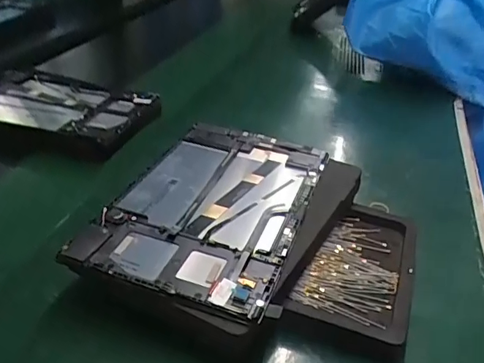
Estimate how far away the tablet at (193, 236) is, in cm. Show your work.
Endpoints: (61, 248), (260, 319)
True span ≈ 18.1 cm
Span in the image = √((260 - 61)² + (319 - 248)²) = 211 px
Focal length ≈ 480 px
Depth = focal length · true span / span in the image = 480 · 18.1 / 211 = 41.2 cm
